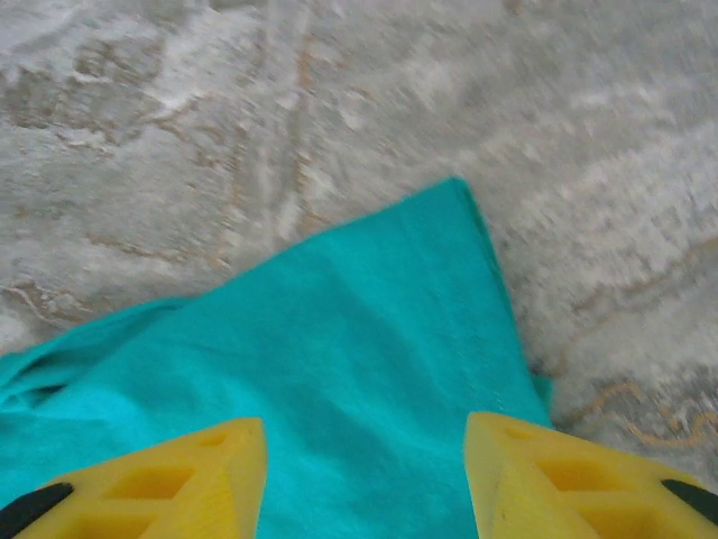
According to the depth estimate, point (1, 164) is 21.3 cm from the camera.
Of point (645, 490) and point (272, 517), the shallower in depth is point (645, 490).
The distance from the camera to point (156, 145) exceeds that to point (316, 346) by 2.8 cm.
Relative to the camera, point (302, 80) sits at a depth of 15.4 cm.
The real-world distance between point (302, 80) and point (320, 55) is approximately 1.0 cm.
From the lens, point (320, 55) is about 15.2 cm away.
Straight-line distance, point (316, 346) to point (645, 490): 10.7 cm.
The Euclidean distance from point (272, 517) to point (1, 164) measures 21.0 cm.
